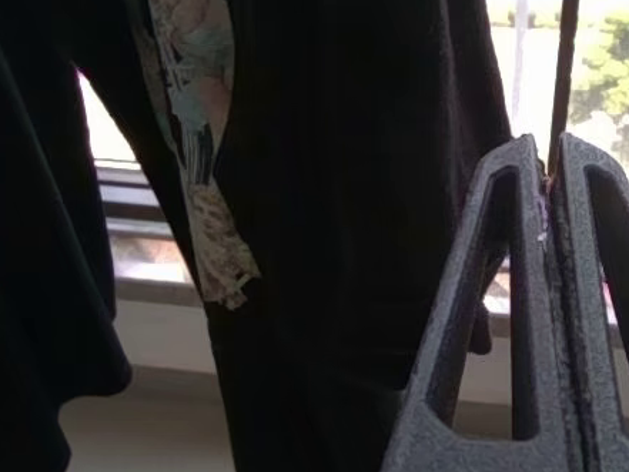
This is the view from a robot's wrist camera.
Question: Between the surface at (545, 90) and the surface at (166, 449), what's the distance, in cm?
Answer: around 72.9 centimetres

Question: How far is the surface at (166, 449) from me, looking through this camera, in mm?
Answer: around 1358 millimetres

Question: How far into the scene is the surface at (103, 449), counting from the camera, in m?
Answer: around 1.370 metres

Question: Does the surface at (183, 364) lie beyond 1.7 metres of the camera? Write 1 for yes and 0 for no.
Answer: 0

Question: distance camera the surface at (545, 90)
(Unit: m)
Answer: around 1.047 metres

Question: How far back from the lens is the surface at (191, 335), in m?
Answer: around 1.315 metres

